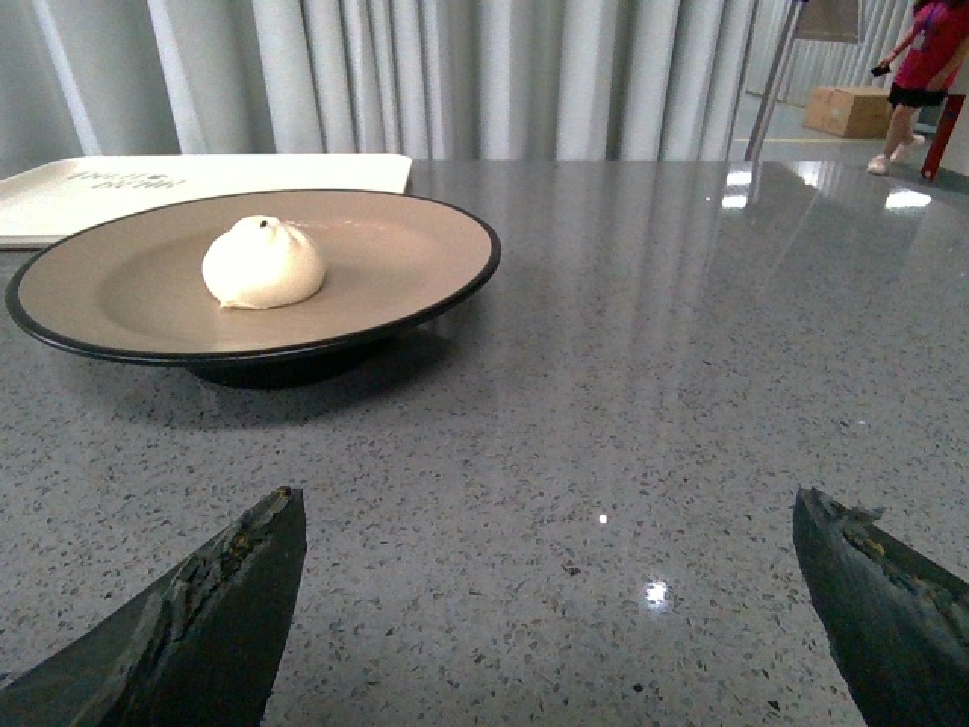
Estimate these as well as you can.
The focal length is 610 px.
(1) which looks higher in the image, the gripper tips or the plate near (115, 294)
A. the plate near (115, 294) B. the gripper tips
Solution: A
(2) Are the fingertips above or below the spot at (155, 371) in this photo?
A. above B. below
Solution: B
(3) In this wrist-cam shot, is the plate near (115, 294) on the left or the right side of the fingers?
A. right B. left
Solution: B
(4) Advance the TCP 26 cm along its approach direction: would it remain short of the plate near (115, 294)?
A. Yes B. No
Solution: B
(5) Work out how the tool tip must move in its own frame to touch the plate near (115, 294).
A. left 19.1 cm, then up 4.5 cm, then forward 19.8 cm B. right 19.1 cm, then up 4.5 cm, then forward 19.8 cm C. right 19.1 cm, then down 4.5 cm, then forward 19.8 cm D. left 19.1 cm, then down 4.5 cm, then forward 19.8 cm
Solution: D
